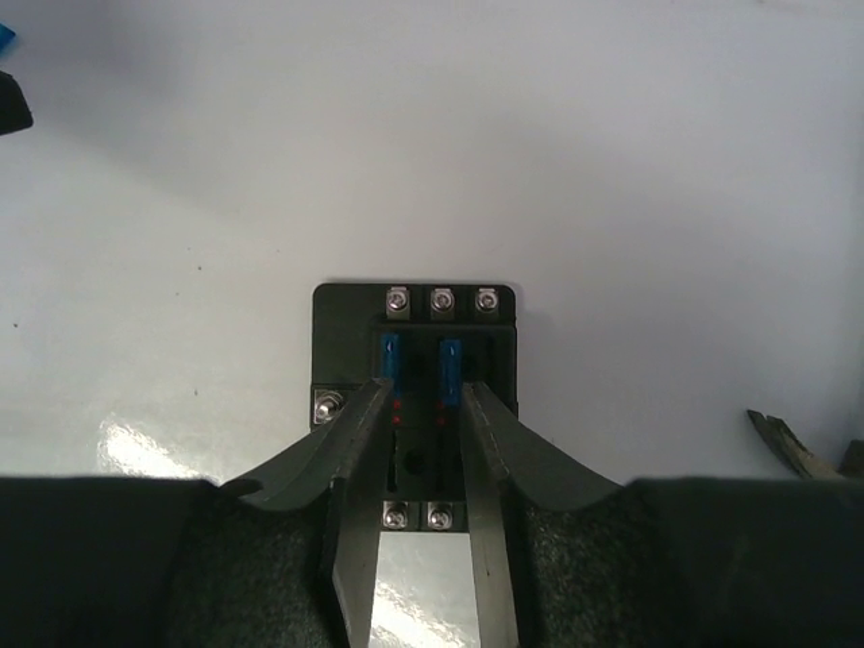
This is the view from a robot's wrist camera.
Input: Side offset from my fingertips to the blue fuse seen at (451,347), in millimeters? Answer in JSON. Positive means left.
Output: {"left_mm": -10}
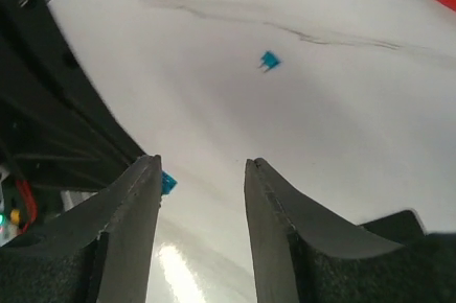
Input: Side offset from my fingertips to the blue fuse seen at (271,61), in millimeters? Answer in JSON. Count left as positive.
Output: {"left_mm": -67}
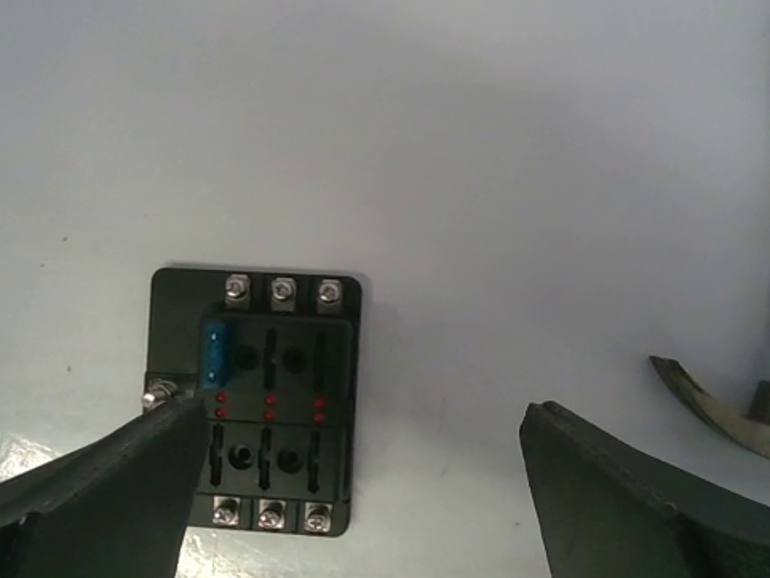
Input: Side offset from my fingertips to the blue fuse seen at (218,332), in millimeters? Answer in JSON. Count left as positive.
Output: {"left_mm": 41}
